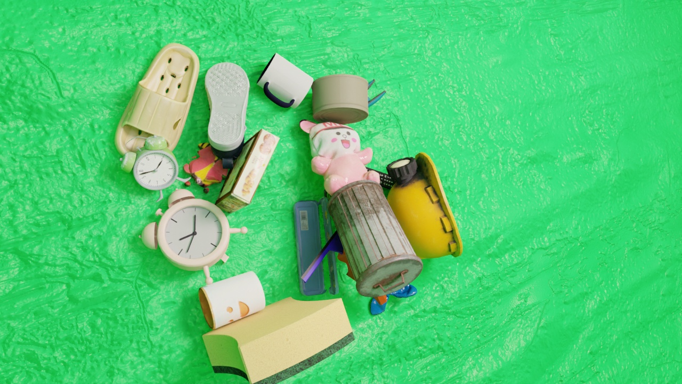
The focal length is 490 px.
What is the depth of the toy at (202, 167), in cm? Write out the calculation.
Endpoints: (198, 144), (227, 174)
True size ≈ 8.4 cm
Apparent size = sqrt((227 - 198)^2 + (174 - 144)^2) = 42 px
Depth = focal length * true size / apparent size = 490 * 8.4 / 42 = 98.0 cm
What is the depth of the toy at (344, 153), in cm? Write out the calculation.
Endpoints: (309, 120), (330, 195)
True size ≈ 16.7 cm
Apparent size = sqrt((330 - 309)^2 + (195 - 120)^2) = 78 px
Depth = focal length * true size / apparent size = 490 * 16.7 / 78 = 104.9 cm
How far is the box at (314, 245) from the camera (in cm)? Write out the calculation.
Endpoints: (311, 201), (319, 294)
True size ≈ 19.9 cm
Apparent size = sqrt((319 - 311)^2 + (294 - 201)^2) = 93 px
Depth = focal length * true size / apparent size = 490 * 19.9 / 93 = 104.8 cm
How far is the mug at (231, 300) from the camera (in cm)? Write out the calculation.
Endpoints: (202, 311), (262, 287)
True size ≈ 12.5 cm
Apparent size = sqrt((262 - 202)^2 + (311 - 287)^2) = 65 px
Depth = focal length * true size / apparent size = 490 * 12.5 / 65 = 94.2 cm
